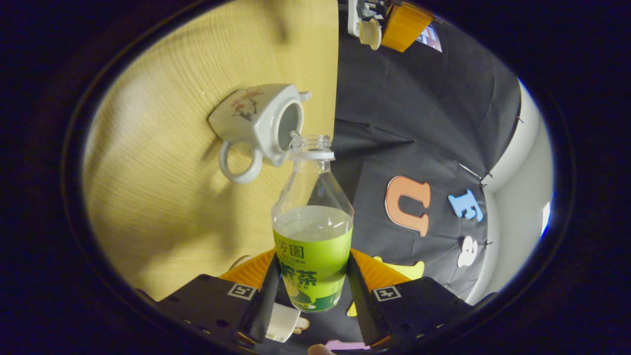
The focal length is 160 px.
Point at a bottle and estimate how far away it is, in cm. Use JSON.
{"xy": [312, 210], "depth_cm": 9.9}
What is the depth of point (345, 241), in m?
0.103
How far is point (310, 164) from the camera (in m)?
0.107
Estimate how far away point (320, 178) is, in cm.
10.7
